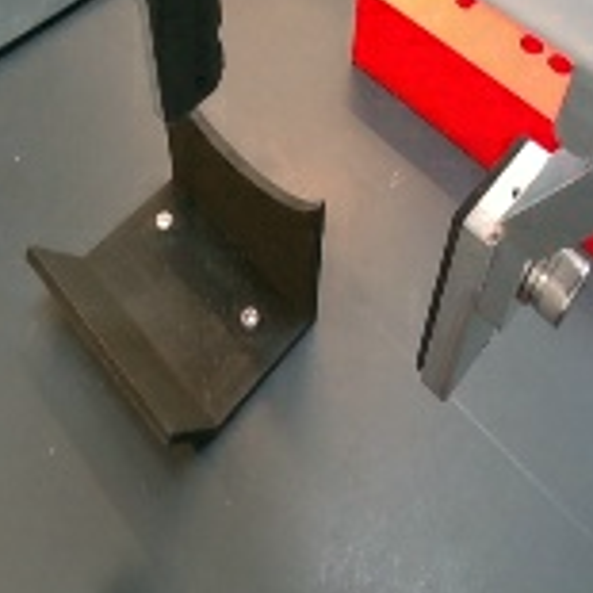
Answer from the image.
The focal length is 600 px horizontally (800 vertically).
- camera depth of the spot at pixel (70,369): 0.328 m
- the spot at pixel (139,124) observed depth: 0.416 m
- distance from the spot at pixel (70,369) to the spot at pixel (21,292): 0.055 m
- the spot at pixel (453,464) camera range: 0.309 m
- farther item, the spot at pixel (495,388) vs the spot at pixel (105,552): the spot at pixel (495,388)
